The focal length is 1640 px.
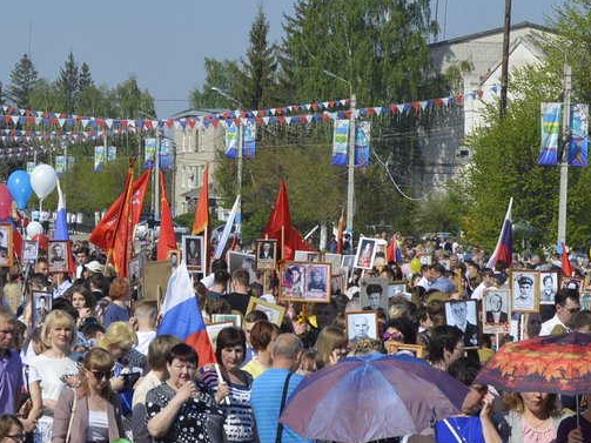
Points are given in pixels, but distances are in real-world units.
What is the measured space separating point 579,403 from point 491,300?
10.0 meters

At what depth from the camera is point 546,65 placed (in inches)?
2406

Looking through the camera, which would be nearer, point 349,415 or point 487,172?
point 349,415

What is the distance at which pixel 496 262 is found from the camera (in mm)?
24929

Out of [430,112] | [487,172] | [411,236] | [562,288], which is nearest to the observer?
[562,288]

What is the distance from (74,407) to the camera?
9.91 m

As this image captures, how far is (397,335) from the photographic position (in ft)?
41.7

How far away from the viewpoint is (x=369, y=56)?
77.0 metres

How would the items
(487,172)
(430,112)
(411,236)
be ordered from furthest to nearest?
(430,112)
(411,236)
(487,172)

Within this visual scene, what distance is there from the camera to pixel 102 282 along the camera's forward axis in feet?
66.7

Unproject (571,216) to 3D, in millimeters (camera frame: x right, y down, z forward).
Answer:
(7907, -131, 47964)

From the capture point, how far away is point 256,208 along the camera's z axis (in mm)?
71057

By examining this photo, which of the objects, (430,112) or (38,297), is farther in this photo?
(430,112)

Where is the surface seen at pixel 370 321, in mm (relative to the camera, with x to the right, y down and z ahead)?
(700, 935, 15441)

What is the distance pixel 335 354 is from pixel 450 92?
69.6 meters

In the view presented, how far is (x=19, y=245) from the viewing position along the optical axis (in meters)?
23.7

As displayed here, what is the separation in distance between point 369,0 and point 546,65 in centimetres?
1825

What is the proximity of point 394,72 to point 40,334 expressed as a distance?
66.3m

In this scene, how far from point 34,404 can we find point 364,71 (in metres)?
66.7

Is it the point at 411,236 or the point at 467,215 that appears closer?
the point at 467,215

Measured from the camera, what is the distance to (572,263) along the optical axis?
33198 millimetres

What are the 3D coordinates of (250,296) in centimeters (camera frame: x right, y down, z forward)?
(-48, 81, 1762)

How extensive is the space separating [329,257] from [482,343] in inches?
226
